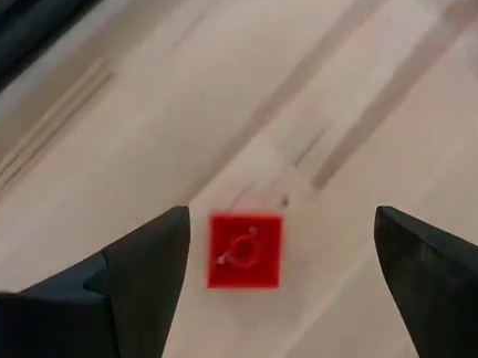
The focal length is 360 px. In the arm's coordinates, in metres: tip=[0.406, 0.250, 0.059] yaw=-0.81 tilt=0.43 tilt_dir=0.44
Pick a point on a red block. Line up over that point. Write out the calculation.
Red block: pixel (246, 250)
Where the gripper would land: (255, 209)
Gap right in the picture ≈ -0.004 m
Gap up in the picture ≈ -0.019 m
Picture right, in the arm's axes = (cos(yaw), sin(yaw)) = (cos(-0.81), sin(-0.81)) = (0.689, -0.724)
Picture up, in the arm's axes = (-sin(yaw), cos(yaw)) = (0.724, 0.689)
Move = gap right × picture right + gap up × picture up = -0.004 × (0.689, -0.724) + (-0.019) × (0.724, 0.689) = (-0.017, -0.010) m
Target = tip + move = (0.406, 0.250) + (-0.017, -0.010) = (0.389, 0.240) m
Distance to move = √((-0.017)² + (-0.010)²) = 0.01972 m
Lined up before moving (within 0.02 m)? 0.01972 < 0.02, so yes
